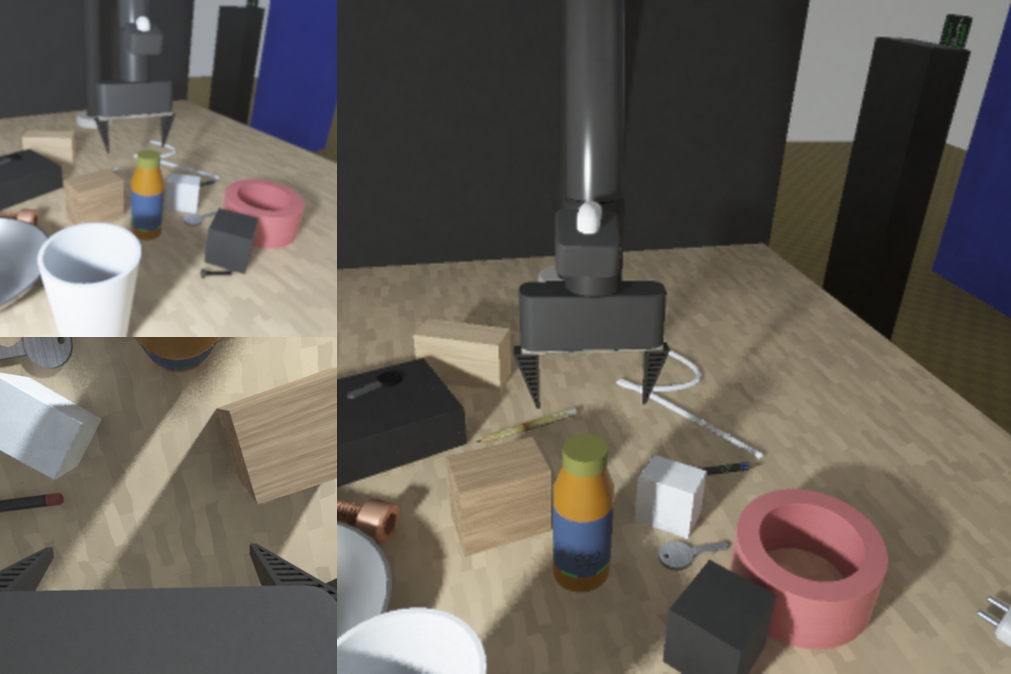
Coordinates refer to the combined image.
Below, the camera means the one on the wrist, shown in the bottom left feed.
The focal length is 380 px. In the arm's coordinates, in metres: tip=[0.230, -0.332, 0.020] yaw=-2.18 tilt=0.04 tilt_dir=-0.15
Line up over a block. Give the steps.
Block: at (32, 424)
Where the gripper would land: (161, 502)
Error right in the picture ≈ -0.058 m
Error up in the picture ≈ 0.051 m
Picture right, in the arm's axes = (cos(yaw), sin(yaw)) = (cos(-2.18), sin(-2.18)) = (-0.572, -0.820)
Picture up, in the arm's axes = (-sin(yaw), cos(yaw)) = (0.820, -0.572)
Move = error right × picture right + error up × picture up = -0.058 × (-0.572, -0.820) + 0.051 × (0.820, -0.572) = (0.075, 0.018) m
New position = tip + move = (0.230, -0.332) + (0.075, 0.018) = (0.305, -0.314) m
Distance to move = √(0.075² + 0.018²) = 0.077 m
Lined up already (within 0.02 m)? 0.077 ≥ 0.02, so no
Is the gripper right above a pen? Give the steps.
Pen: at (10, 505)
Where the gripper would land: (161, 502)
Error right in the picture ≈ -0.092 m
Error up in the picture ≈ 0.001 m
Picture right, in the arm's axes = (cos(yaw), sin(yaw)) = (cos(-2.18), sin(-2.18)) = (-0.572, -0.820)
Picture up, in the arm's axes = (-sin(yaw), cos(yaw)) = (0.820, -0.572)
Move = error right × picture right + error up × picture up = -0.092 × (-0.572, -0.820) + 0.001 × (0.820, -0.572) = (0.053, 0.075) m
New position = tip + move = (0.230, -0.332) + (0.053, 0.075) = (0.283, -0.257) m
Distance to move = √(0.053² + 0.075²) = 0.092 m
Lined up (within 0.02 m)? 0.092 ≥ 0.02, so no
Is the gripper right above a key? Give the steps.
Key: at (32, 347)
Where the gripper would land: (161, 502)
Error right in the picture ≈ -0.069 m
Error up in the picture ≈ 0.091 m
Picture right, in the arm's axes = (cos(yaw), sin(yaw)) = (cos(-2.18), sin(-2.18)) = (-0.572, -0.820)
Picture up, in the arm's axes = (-sin(yaw), cos(yaw)) = (0.820, -0.572)
Move = error right × picture right + error up × picture up = -0.069 × (-0.572, -0.820) + 0.091 × (0.820, -0.572) = (0.114, 0.005) m
New position = tip + move = (0.230, -0.332) + (0.114, 0.005) = (0.344, -0.327) m
Distance to move = √(0.114² + 0.005²) = 0.114 m
Lined up (within 0.02 m)? 0.114 ≥ 0.02, so no
